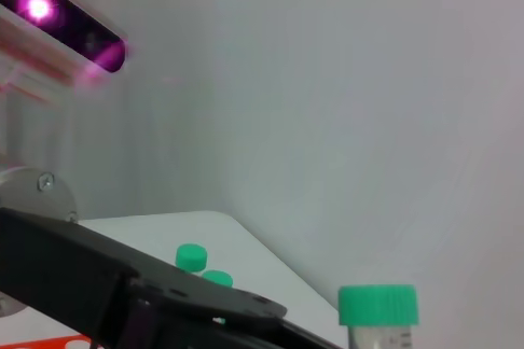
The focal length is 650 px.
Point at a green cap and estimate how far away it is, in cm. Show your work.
Position in the image: (191, 256)
Opposite edges: (176, 257), (206, 257)
Apparent span = 206 - 176 = 30 px
Actual span ~ 2.3 cm
Depth = focal length * actual span / apparent span = 650 * 2.3 / 30 = 49.8 cm
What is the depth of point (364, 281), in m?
0.62
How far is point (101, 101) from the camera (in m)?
1.17
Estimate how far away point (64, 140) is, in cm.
134.6
